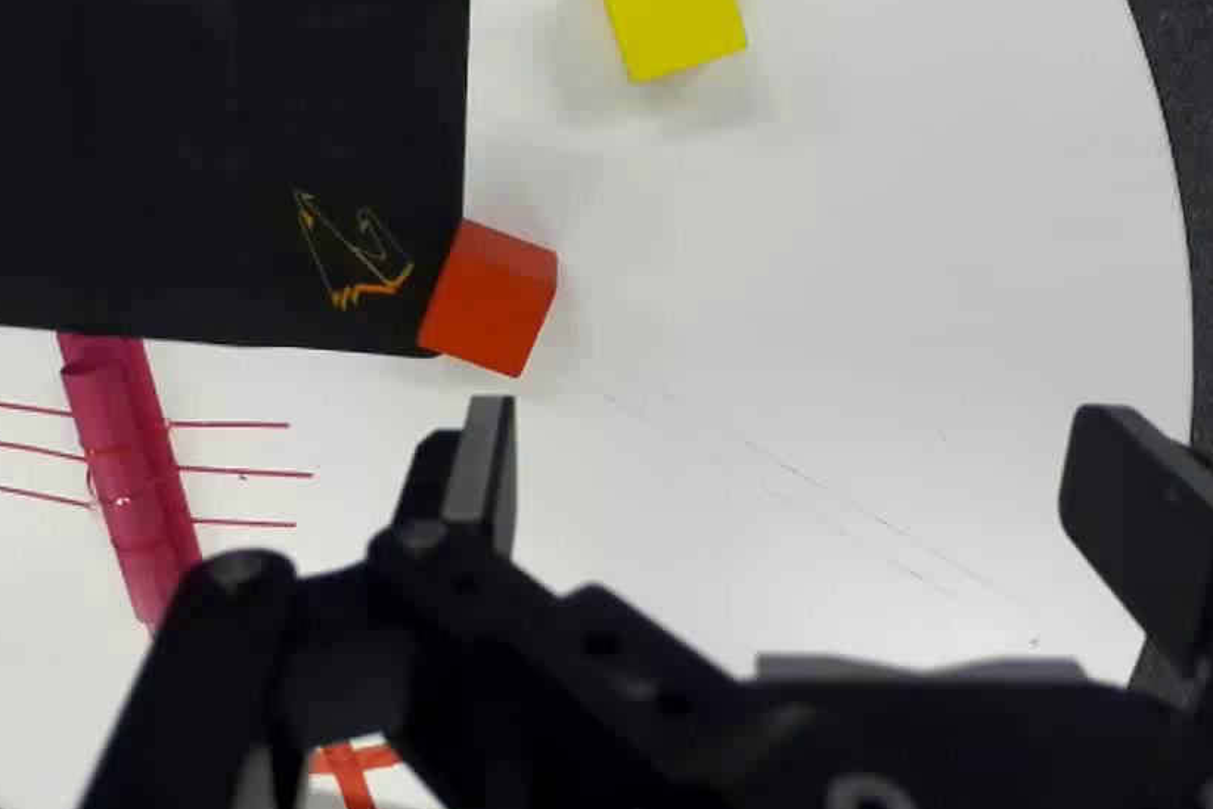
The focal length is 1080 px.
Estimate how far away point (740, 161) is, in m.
0.49
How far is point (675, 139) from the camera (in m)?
0.49
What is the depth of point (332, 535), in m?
0.58
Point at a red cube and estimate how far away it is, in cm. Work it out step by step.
Pixel: (495, 291)
Endpoints: (438, 281), (544, 319)
Size in the image = √((544 − 438)² + (319 − 281)²) = 113 px
True size ≈ 4.8 cm
Depth = focal length × true size / size in the image = 1080 × 4.8 / 113 = 45.9 cm
